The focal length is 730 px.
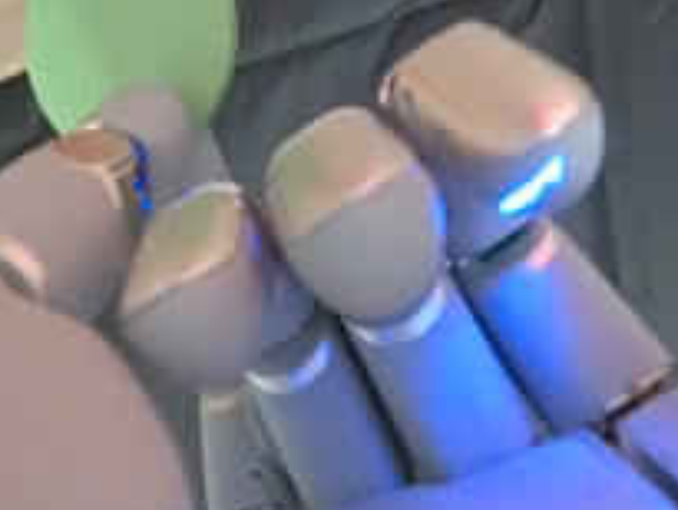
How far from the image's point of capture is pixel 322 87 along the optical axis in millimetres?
549

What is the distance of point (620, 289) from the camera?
0.519 m

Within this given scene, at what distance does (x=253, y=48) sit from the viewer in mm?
555

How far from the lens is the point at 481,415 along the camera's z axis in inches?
3.68

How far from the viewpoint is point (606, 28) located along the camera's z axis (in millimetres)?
518

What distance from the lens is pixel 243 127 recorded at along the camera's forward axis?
1.830 feet

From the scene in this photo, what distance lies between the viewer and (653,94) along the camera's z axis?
515 mm
